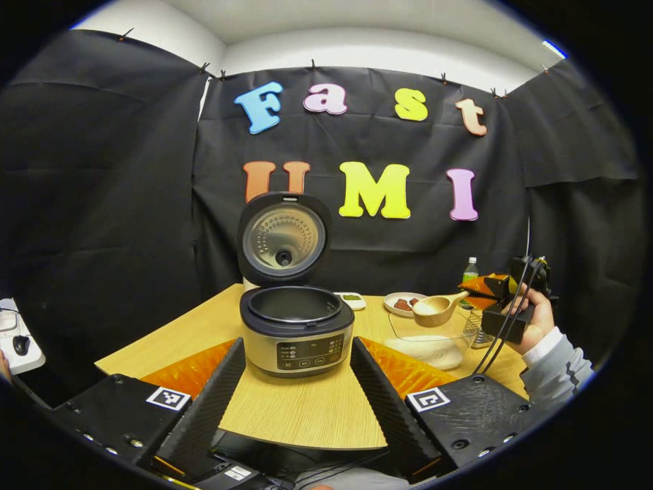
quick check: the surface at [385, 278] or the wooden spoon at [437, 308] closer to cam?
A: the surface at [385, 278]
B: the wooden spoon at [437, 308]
B
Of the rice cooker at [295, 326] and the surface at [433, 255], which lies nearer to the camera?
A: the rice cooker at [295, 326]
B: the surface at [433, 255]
A
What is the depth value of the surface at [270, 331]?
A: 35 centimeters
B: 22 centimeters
A
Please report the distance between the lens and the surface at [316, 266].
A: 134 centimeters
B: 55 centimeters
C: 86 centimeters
B
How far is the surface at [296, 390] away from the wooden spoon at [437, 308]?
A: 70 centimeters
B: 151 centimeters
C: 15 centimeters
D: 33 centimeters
D
